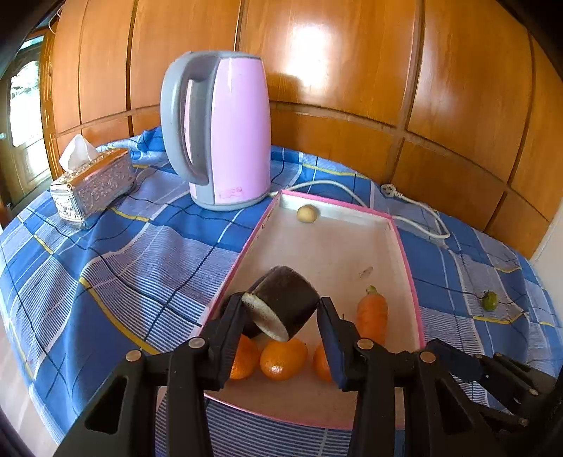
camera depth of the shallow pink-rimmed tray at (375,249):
28.7 centimetres
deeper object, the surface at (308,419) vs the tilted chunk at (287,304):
The surface at (308,419)
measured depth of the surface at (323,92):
36.5 centimetres
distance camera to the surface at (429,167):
39.5 centimetres
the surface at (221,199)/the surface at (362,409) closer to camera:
The surface at (362,409)
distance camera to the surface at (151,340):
15.7 centimetres
